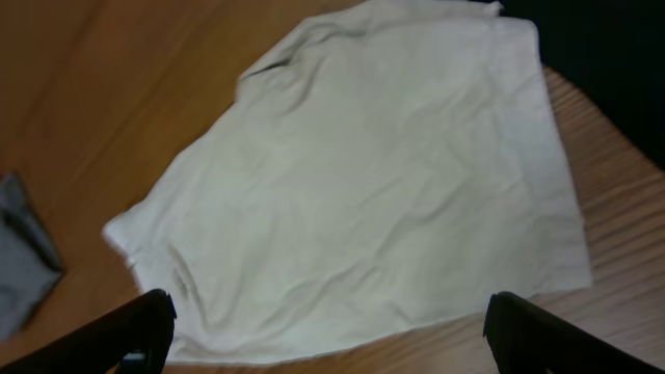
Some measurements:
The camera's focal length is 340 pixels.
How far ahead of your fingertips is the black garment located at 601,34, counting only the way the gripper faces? About 20.3 centimeters
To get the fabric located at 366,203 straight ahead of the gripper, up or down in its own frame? Down
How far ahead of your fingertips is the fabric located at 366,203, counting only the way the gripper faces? About 23.7 centimeters
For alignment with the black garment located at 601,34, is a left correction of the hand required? No
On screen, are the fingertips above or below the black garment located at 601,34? Below
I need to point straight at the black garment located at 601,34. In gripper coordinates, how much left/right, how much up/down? Right by 20.1 centimeters, then up by 7.0 centimeters
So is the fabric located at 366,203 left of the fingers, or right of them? Right
